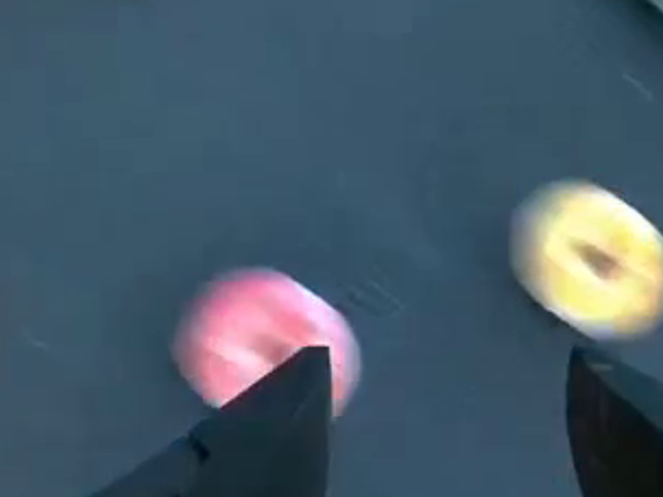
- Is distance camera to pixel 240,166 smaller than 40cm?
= yes
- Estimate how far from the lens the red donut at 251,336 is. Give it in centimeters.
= 22.9
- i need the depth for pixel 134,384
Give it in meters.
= 0.245
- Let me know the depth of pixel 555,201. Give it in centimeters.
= 25.4
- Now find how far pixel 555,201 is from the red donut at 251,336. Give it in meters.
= 0.119
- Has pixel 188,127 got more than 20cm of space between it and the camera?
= yes
